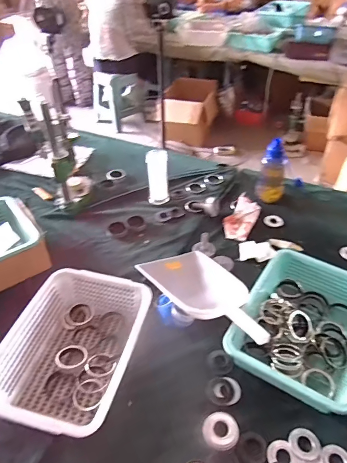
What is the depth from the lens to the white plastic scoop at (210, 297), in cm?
89.7
